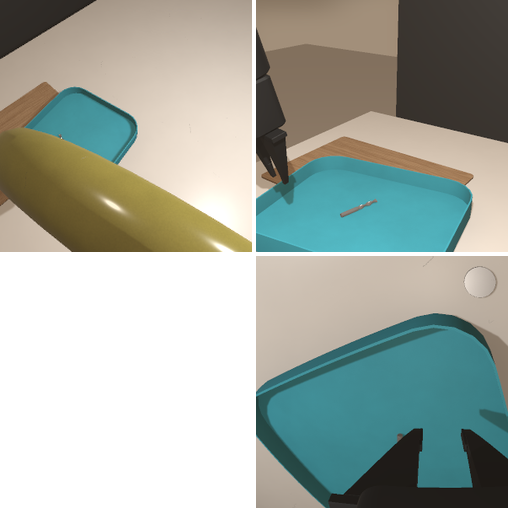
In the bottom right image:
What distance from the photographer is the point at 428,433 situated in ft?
0.819

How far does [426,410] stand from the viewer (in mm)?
235

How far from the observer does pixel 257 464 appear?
369 millimetres

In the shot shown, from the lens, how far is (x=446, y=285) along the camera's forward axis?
0.587ft

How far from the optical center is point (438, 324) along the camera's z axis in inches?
6.60

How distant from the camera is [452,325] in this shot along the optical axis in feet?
0.550

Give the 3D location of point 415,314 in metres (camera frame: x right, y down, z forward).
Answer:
(0.025, -0.052, 0.196)

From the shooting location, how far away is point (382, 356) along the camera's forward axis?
21.6cm

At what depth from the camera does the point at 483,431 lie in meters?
0.235

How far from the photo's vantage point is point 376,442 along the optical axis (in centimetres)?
27.1
